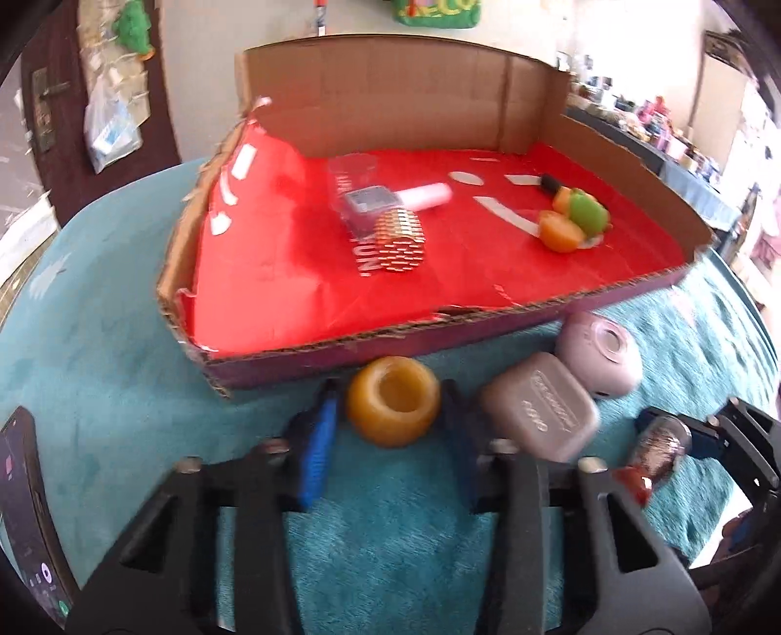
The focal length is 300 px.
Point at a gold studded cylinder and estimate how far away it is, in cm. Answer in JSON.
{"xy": [400, 239], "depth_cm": 15.6}
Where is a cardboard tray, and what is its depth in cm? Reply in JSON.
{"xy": [342, 93], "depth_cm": 24.0}
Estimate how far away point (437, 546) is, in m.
0.082
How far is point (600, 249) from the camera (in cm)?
20.4
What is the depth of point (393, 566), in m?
0.077
